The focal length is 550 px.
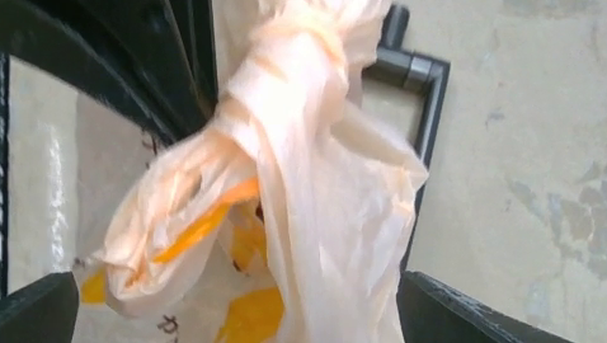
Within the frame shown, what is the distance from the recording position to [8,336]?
9.7 cm

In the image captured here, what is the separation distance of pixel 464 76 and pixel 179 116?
0.322 m

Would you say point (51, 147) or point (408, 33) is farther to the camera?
point (408, 33)

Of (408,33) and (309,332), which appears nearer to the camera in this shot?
(309,332)

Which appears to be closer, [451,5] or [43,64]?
[43,64]

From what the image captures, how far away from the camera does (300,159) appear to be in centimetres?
14.5

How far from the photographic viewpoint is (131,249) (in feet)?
0.423

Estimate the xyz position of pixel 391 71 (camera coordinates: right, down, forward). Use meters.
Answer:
(0.064, -0.074, 0.422)

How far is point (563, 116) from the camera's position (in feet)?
1.457

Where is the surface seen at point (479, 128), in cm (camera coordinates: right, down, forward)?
(13.1, -3.2, 43.3)

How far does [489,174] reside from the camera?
420 mm

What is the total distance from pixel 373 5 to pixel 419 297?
10.1 cm

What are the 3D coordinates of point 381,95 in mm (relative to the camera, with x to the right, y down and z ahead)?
(58, -58, 435)

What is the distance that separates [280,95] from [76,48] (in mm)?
57

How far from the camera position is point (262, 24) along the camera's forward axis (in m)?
0.170

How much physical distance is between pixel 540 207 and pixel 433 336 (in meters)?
0.322

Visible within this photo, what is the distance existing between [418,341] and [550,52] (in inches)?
15.52

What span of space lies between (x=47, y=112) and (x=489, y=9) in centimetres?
36.4

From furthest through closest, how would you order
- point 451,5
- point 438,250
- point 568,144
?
point 451,5
point 568,144
point 438,250

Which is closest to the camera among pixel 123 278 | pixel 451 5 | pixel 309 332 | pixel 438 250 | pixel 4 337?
pixel 4 337

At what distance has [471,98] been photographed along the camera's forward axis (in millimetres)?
442

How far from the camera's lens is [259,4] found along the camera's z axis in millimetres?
177

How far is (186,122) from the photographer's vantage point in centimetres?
18.0
